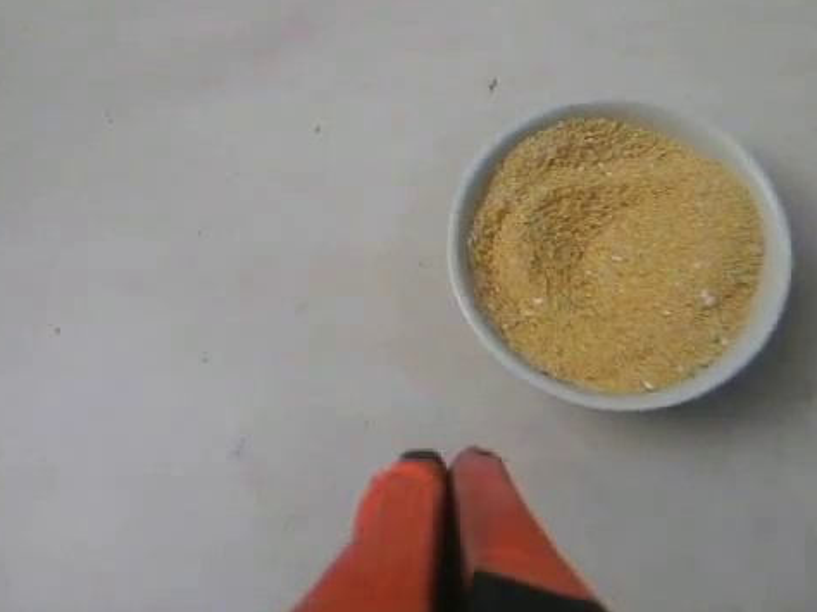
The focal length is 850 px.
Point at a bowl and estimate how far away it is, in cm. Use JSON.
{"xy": [697, 133], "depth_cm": 33.5}
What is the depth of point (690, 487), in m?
0.345
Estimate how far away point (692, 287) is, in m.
0.320
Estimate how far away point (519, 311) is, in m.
0.323
